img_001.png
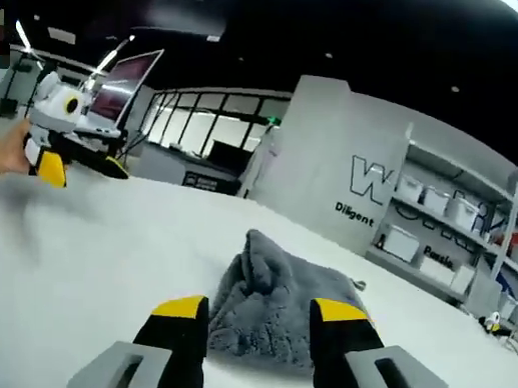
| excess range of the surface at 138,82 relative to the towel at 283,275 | 20.3 centimetres |
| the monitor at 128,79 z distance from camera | 44.4 centimetres |
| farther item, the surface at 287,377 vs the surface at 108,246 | the surface at 108,246 |
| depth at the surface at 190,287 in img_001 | 23.3 centimetres |
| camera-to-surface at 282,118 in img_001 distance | 379.9 centimetres |
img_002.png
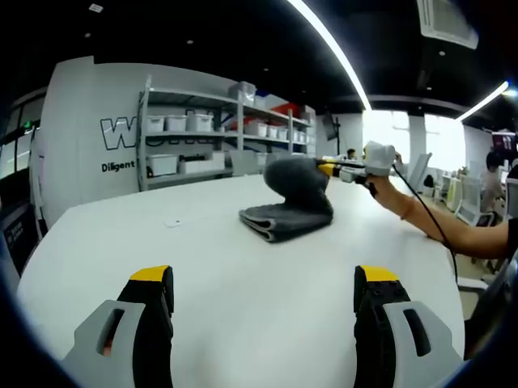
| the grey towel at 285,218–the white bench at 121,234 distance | 38.2 centimetres |
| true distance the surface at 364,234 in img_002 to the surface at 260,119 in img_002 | 392.7 centimetres |
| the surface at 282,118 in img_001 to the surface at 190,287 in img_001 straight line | 391.7 centimetres |
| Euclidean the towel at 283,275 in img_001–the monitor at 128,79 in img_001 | 61.0 centimetres |
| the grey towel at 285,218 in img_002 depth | 33.9 centimetres |
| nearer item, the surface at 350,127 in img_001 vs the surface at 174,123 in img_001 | the surface at 350,127 in img_001 |
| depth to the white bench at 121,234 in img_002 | 29.4 centimetres |
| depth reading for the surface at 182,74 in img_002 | 223.5 centimetres |
